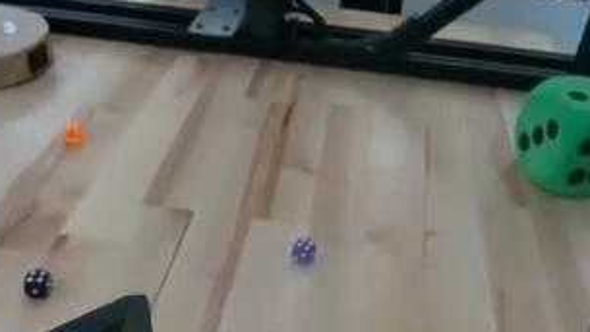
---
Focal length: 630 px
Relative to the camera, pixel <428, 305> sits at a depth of 16.3 inches.
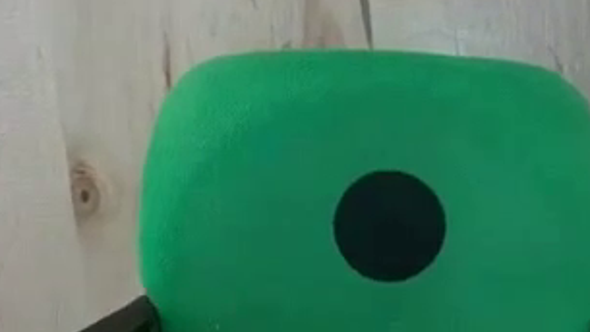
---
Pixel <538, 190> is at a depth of 3.6 inches.
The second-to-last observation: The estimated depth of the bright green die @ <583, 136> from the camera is 19.6 inches.
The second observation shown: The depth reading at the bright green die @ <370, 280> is 3.7 inches.
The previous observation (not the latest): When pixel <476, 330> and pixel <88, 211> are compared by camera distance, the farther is pixel <88, 211>.
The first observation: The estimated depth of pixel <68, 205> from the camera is 18.9 inches.
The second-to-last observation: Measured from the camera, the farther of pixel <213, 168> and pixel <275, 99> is pixel <275, 99>.
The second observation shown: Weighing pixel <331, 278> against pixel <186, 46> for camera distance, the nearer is pixel <331, 278>.
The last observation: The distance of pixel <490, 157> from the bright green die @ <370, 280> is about 1.0 inches.
